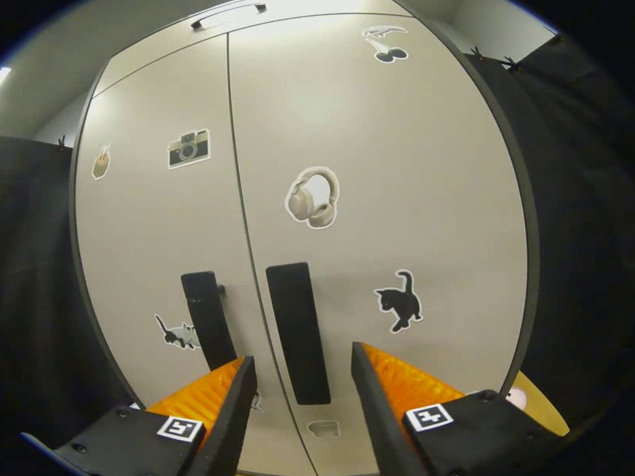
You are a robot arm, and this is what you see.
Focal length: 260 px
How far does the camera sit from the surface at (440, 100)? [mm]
Close to 185 mm.
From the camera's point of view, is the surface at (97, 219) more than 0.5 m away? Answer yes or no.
No
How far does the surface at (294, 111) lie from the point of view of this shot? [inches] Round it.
It's about 8 in away.
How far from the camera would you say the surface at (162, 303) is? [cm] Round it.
Looks like 22 cm.
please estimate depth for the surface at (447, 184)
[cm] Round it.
The depth is 19 cm.
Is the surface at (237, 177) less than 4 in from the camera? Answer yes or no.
No
